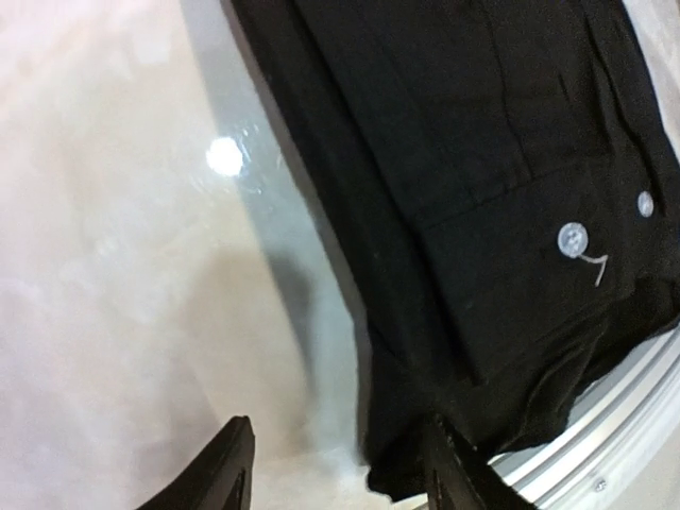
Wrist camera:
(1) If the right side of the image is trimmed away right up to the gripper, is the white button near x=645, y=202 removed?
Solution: yes
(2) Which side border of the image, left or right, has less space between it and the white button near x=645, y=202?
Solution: right
